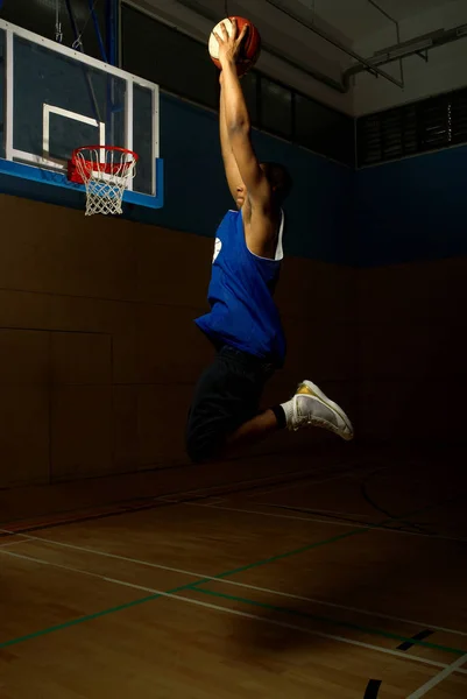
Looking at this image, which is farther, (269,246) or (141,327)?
(141,327)

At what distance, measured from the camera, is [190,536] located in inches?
184

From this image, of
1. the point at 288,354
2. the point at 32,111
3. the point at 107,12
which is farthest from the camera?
the point at 288,354

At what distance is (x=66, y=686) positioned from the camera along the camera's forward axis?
2.41m

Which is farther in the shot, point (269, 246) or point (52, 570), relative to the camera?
point (52, 570)

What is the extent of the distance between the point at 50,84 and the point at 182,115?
320 cm

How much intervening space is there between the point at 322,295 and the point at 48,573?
6.77 meters

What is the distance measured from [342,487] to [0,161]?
4.14 m

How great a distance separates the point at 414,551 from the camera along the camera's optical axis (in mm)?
4281

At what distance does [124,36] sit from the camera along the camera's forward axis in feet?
24.2

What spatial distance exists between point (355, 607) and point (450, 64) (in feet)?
27.5

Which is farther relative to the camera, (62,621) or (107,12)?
(107,12)

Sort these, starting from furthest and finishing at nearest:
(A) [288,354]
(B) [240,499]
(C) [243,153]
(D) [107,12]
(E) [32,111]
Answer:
(A) [288,354], (D) [107,12], (B) [240,499], (E) [32,111], (C) [243,153]

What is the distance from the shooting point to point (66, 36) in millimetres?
6891

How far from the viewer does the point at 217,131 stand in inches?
337

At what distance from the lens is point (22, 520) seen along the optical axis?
519cm

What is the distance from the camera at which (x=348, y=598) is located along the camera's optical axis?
3439 millimetres

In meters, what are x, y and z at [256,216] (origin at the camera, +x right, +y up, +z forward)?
(0.10, 0.57, 2.96)

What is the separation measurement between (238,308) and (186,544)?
206cm

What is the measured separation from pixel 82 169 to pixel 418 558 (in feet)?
11.7

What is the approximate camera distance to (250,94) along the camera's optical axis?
29.3 feet

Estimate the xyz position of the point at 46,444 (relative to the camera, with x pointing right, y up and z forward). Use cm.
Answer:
(-181, -91, 671)

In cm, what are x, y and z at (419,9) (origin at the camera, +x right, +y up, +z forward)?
(252, 459, 941)
